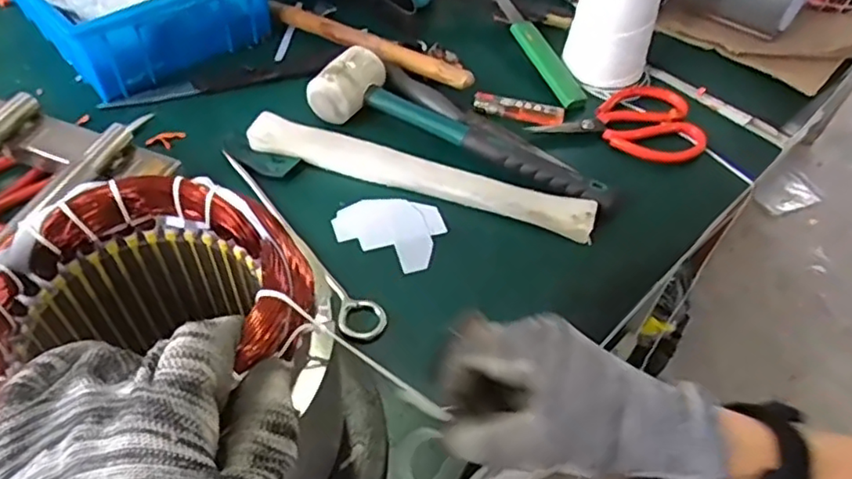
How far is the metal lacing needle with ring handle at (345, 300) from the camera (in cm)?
49.0
